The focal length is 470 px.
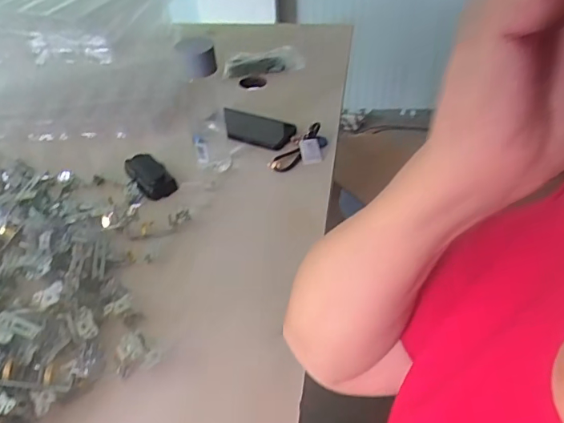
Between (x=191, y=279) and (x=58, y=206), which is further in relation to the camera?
(x=58, y=206)

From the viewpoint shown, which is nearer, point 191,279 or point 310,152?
point 191,279

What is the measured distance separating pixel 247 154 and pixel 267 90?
12.05 inches

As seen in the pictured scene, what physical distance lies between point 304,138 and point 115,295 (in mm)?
413

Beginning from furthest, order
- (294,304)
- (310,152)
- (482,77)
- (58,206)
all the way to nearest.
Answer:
1. (310,152)
2. (58,206)
3. (294,304)
4. (482,77)

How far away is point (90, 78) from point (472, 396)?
2.546 feet

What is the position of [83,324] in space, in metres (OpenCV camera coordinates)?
(-0.219, 0.125, 0.519)

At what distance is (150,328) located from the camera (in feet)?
1.775

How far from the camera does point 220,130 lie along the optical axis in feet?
2.529

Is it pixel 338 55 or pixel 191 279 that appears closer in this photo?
pixel 191 279

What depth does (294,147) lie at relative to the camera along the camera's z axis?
804 mm

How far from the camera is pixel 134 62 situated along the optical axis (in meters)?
0.882

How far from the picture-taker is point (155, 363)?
1.595 ft

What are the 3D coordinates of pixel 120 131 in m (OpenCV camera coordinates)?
(-0.300, -0.148, 0.872)

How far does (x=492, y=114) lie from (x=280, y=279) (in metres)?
0.459

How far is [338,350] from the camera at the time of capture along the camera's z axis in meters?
0.321

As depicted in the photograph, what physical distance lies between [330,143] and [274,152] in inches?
3.93

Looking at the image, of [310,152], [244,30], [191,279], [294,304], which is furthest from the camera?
[244,30]

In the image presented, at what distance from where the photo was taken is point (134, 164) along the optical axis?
752mm

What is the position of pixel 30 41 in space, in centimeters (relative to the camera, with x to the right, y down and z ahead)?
(-39.6, -26.8, 73.9)

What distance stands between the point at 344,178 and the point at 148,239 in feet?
2.277

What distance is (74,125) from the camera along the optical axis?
85.4 cm

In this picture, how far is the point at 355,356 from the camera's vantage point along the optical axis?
0.322m
